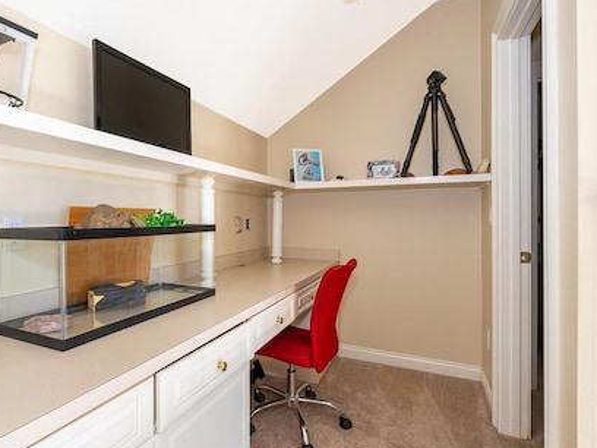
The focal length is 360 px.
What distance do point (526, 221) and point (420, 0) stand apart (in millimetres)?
1644

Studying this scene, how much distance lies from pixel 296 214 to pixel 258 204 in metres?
0.38

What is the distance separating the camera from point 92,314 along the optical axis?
1057 mm

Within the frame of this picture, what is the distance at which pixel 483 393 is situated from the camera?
2553mm

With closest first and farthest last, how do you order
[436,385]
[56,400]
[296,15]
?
[56,400] → [296,15] → [436,385]

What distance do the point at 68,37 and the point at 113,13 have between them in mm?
203

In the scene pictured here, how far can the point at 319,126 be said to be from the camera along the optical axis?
9.77 feet

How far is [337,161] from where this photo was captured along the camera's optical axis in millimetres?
2947

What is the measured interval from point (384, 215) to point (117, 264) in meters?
2.12

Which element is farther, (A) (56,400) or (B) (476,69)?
(B) (476,69)

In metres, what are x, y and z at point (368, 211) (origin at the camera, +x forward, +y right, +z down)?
(2.92, 0.50, -0.10)

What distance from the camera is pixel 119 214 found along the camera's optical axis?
3.66ft

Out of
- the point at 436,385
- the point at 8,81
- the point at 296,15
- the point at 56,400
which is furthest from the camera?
the point at 436,385

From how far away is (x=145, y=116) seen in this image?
1405mm

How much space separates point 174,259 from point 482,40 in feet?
8.02

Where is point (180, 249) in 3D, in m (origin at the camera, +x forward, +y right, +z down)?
(1.68, -0.58, 0.12)

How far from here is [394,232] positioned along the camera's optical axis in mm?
2873

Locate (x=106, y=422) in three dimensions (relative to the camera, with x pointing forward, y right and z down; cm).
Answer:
(72, -42, 43)

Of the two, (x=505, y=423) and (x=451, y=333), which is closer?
(x=505, y=423)

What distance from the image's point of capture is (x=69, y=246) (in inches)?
37.1

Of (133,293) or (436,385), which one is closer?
(133,293)

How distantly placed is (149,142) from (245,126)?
1326 mm

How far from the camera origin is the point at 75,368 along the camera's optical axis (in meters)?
0.76
